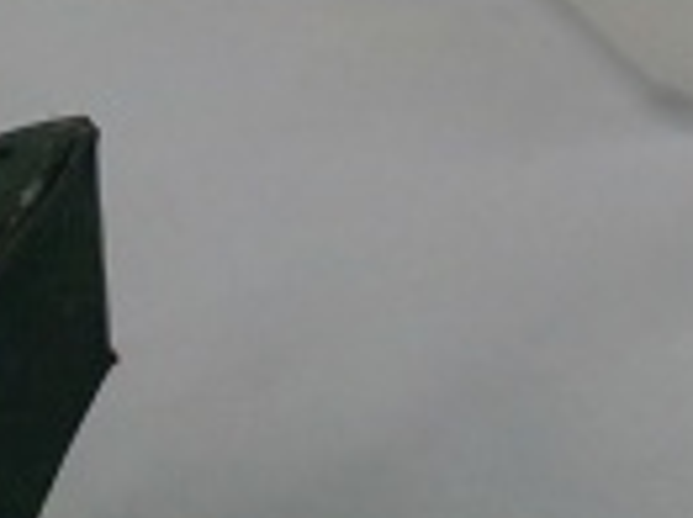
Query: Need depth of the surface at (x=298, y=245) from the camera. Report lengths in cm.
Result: approx. 20.0 cm
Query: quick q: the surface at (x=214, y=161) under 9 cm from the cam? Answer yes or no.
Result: no
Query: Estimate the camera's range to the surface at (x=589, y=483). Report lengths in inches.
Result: approx. 7.0 in
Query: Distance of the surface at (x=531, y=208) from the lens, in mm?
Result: approx. 206 mm
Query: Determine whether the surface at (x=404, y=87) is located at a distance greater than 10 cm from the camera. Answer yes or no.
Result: yes
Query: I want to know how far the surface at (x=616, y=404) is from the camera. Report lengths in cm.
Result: approx. 18.4 cm
